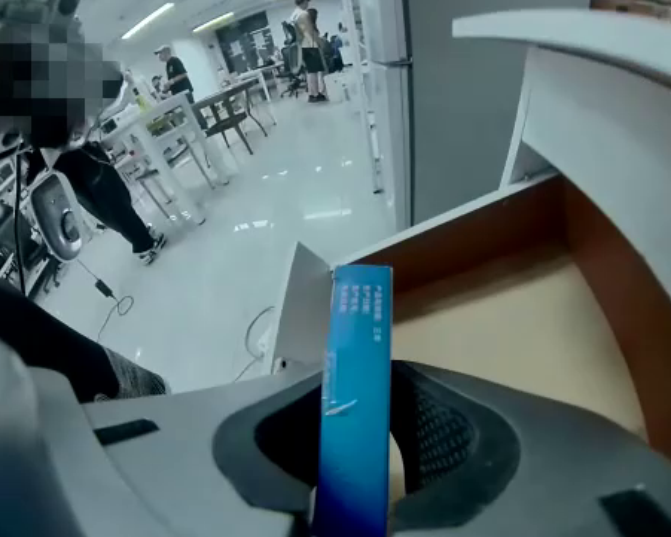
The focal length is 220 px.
Taking depth into account, what's the distance between pixel x=453, y=362 and pixel x=328, y=153? In inches, please. Tell me briefly.
Estimated: 70.6 inches.
What's the z-distance of pixel x=328, y=153 from the camera? In inches, please. Tell me briefly.
Approximately 66.0 inches.
Work out how far pixel x=354, y=328 is from pixel x=322, y=347. In inches, please. Tell me briefly.
Estimated: 6.5 inches.
Which of these is closer to the viewer: pixel x=354, y=328 or pixel x=491, y=296? Tell me briefly.
Pixel x=354, y=328 is closest.
More than 3.7 inches between the camera and pixel x=453, y=362? Return a boolean.
true
